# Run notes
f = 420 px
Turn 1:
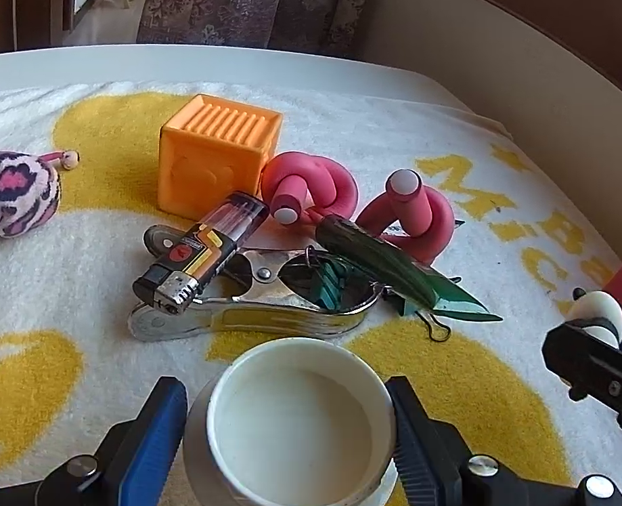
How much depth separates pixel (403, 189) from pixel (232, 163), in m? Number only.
0.041

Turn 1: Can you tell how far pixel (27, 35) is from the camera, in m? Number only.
1.161

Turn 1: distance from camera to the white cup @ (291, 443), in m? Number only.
0.098

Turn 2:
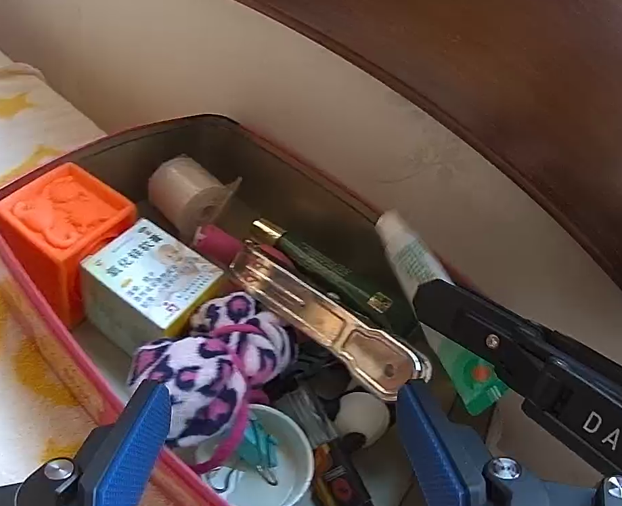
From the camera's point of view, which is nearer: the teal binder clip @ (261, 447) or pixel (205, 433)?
pixel (205, 433)

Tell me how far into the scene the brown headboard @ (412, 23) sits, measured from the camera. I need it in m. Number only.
0.177

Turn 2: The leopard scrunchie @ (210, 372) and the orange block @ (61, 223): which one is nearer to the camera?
leopard scrunchie

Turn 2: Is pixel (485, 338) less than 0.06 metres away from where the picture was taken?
no

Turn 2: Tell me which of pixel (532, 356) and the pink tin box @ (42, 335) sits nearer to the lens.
pixel (532, 356)

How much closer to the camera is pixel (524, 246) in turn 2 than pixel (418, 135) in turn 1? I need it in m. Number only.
0.181

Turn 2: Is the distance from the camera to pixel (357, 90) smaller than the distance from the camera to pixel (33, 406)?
no

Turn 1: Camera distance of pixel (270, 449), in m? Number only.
0.095

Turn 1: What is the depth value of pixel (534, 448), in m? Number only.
0.166

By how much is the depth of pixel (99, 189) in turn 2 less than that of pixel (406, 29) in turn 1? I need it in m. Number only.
0.535

